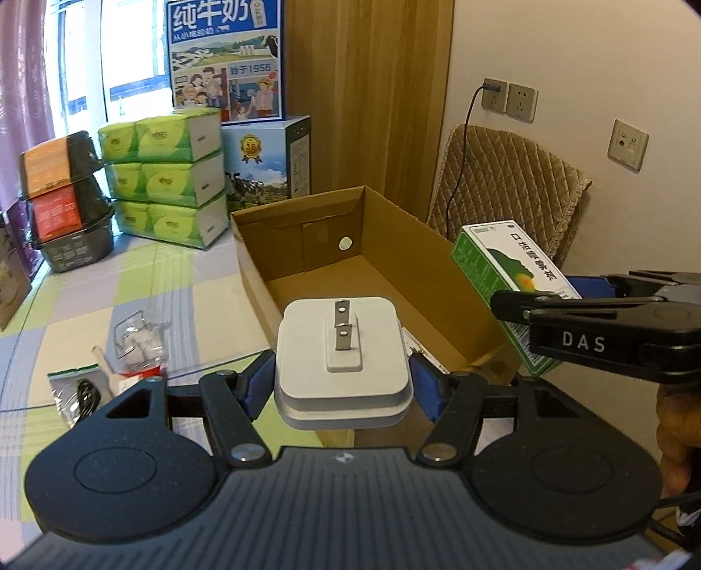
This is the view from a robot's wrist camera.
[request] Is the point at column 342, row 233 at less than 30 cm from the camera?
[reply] No.
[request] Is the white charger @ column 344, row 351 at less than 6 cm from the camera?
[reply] No.
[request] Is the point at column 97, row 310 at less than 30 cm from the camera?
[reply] No.
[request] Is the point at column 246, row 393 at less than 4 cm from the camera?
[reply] No.
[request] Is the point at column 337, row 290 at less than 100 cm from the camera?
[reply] Yes.
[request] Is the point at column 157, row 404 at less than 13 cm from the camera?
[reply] Yes.
